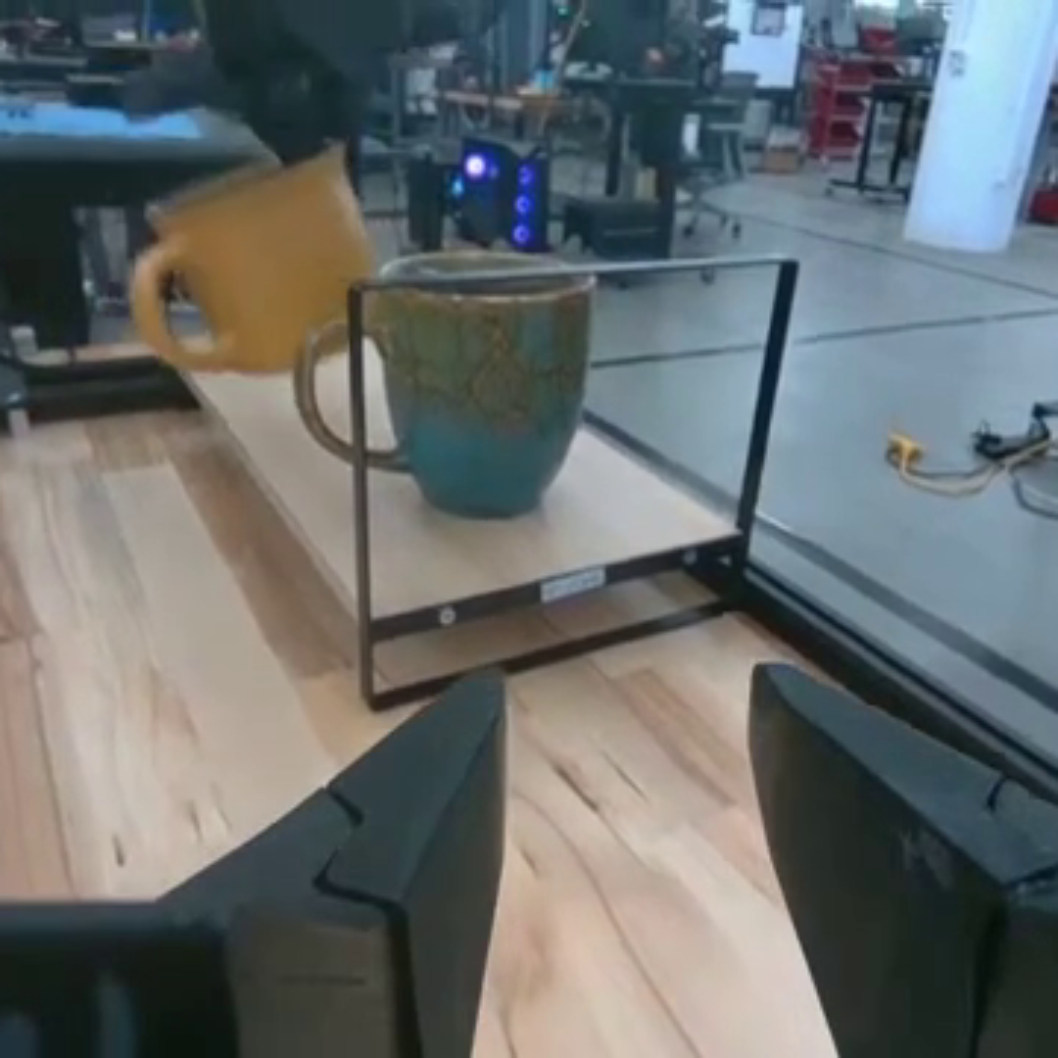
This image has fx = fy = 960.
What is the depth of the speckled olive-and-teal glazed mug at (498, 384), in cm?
44.3
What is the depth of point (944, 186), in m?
5.390
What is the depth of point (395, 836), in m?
0.067
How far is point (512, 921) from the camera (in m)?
0.316
